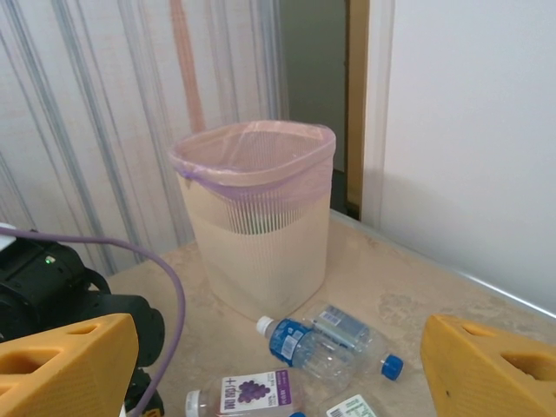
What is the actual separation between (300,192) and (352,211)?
21.25 inches

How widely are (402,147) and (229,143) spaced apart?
406mm

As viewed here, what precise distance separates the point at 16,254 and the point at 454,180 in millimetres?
746

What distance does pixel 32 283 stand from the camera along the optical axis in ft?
0.988

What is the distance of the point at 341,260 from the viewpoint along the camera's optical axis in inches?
30.03

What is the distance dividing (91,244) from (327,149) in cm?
60.9

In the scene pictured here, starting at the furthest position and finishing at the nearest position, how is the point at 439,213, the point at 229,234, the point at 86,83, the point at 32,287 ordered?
the point at 439,213, the point at 86,83, the point at 229,234, the point at 32,287

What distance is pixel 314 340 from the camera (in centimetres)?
50.4

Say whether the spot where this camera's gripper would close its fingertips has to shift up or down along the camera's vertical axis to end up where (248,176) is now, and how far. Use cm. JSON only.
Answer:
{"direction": "up", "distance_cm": 7.4}

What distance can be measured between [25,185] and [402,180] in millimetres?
828

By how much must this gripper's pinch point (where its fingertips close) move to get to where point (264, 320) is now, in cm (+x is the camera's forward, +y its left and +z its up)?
(47.0, 1.9, -15.4)

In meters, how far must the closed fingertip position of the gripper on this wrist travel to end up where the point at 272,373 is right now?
0.435

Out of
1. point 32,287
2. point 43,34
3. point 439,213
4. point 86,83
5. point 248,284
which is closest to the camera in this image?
point 32,287

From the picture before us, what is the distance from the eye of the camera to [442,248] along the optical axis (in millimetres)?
801

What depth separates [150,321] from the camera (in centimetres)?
35.0

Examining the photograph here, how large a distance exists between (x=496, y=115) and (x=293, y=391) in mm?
580

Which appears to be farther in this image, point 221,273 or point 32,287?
point 221,273

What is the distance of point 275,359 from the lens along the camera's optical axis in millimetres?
547

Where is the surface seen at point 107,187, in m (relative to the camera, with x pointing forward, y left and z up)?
(0.781, 0.387, 0.044)

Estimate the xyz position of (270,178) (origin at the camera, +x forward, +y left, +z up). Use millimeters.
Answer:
(466, 7, 38)

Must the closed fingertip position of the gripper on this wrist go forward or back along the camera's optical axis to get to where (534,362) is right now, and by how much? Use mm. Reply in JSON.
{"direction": "back", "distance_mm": 23}

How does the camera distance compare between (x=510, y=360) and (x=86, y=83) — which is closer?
(x=510, y=360)

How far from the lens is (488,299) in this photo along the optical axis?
624 mm

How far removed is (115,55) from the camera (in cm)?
70.7

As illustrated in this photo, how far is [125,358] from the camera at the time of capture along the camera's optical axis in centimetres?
8.9

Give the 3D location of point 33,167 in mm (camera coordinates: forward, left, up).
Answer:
(682, 488, 79)
